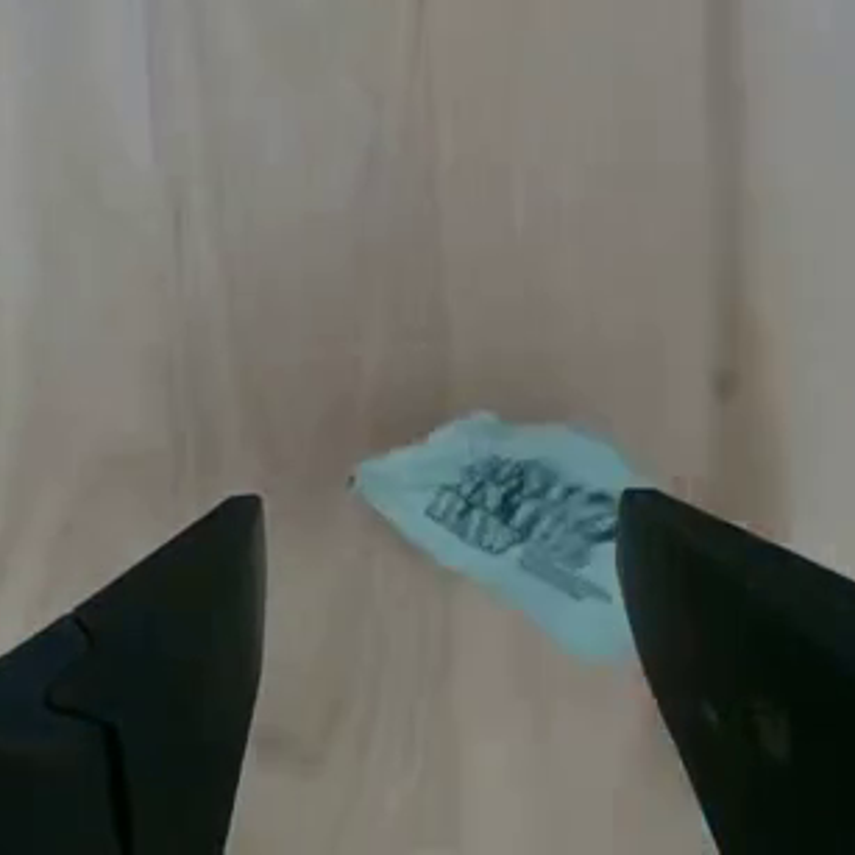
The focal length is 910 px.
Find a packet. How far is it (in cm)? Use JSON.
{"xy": [516, 519], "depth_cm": 15.0}
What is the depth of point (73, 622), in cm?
7.2
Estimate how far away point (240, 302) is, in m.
0.15
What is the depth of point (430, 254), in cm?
14.8
